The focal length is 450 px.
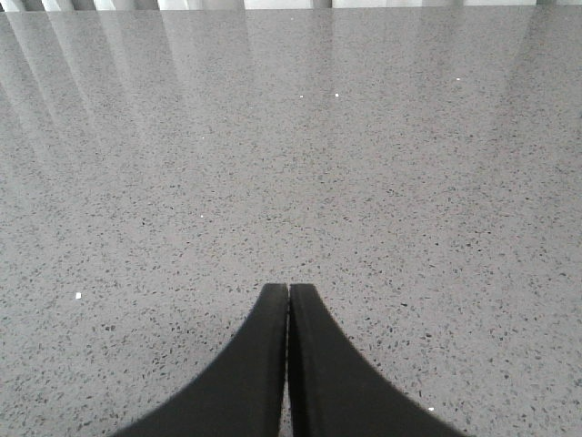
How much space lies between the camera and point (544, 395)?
237 millimetres

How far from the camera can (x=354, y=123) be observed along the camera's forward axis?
439 millimetres

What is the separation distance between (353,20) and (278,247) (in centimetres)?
43.0

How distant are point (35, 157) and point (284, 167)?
235 mm

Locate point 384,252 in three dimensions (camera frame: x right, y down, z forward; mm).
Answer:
(68, 31, 315)

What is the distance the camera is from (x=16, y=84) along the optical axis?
52.8 cm

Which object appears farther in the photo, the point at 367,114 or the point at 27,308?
the point at 367,114

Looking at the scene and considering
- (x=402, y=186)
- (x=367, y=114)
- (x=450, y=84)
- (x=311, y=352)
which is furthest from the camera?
(x=450, y=84)

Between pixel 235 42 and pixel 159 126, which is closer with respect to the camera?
pixel 159 126

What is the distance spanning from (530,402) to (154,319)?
0.219 metres

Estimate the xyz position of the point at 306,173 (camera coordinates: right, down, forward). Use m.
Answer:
(0.016, -0.030, 0.386)

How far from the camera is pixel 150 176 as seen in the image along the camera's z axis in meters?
0.394

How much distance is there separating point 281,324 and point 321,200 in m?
0.271

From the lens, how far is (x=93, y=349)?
272mm

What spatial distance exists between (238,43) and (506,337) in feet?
1.568

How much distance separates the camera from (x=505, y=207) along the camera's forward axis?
34.3 cm

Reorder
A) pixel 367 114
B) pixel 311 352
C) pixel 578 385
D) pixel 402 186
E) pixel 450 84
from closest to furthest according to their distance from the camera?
1. pixel 311 352
2. pixel 578 385
3. pixel 402 186
4. pixel 367 114
5. pixel 450 84

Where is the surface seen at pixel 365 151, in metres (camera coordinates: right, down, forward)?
(0.070, -0.051, 0.404)

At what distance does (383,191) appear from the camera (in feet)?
1.192

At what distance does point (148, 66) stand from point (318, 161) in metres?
0.284

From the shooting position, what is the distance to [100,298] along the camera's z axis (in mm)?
299

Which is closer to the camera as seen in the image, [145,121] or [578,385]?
[578,385]

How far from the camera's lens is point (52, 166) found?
0.412 metres
